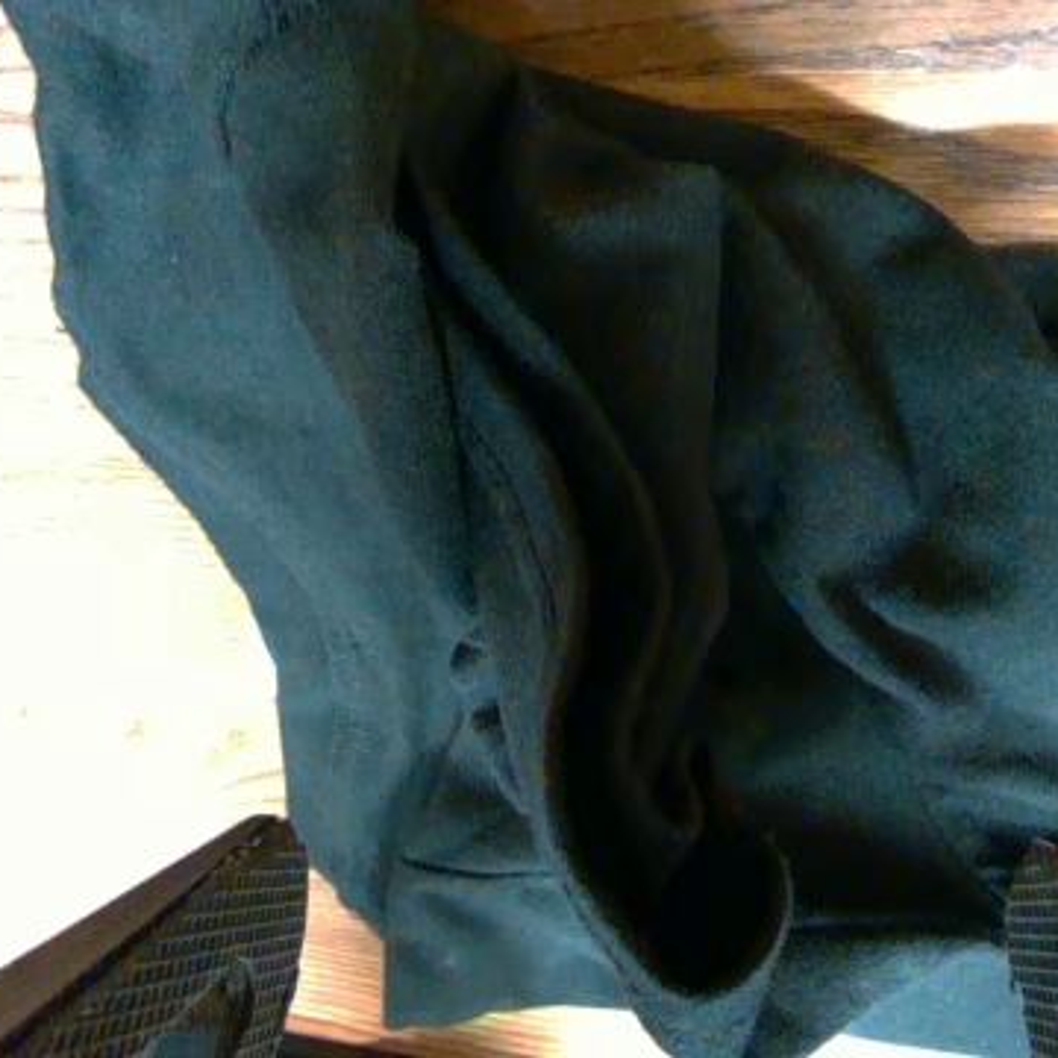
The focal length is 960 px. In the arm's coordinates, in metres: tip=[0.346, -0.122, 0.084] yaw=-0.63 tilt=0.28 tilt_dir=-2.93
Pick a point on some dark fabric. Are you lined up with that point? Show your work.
Dark fabric: pixel (815, 545)
Going straight down, the gripper lands at: (745, 484)
Error right in the picture ≈ 0.012 m
Error up in the picture ≈ -0.008 m
Picture right, in the arm's axes = (cos(yaw), sin(yaw)) = (cos(-0.63), sin(-0.63)) = (0.808, -0.589)
Picture up, in the arm's axes = (-sin(yaw), cos(yaw)) = (0.589, 0.808)
Move = error right * picture right + error up * picture up = 0.012 * (0.808, -0.589) + (-0.008) * (0.589, 0.808) = (0.005, -0.014) m
Target = tip + move = (0.346, -0.122) + (0.005, -0.014) = (0.351, -0.136) m
Length of the move = sqrt(0.005^2 + (-0.014)^2) = 0.015 m
Lined up (within 0.02 m)? 0.015 < 0.02, so yes
